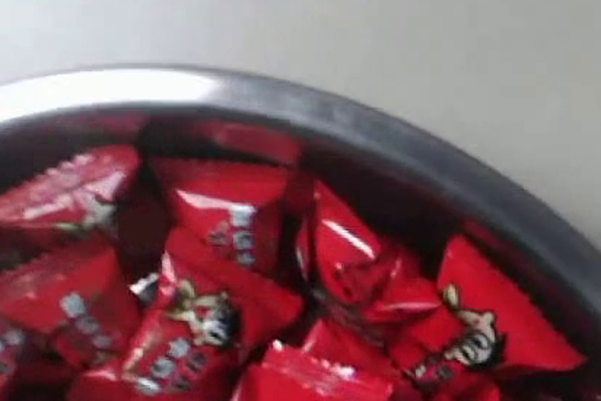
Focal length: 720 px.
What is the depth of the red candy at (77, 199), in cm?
15.0
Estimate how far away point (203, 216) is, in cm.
14.4
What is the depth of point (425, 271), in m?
0.135
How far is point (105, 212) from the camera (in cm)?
13.9
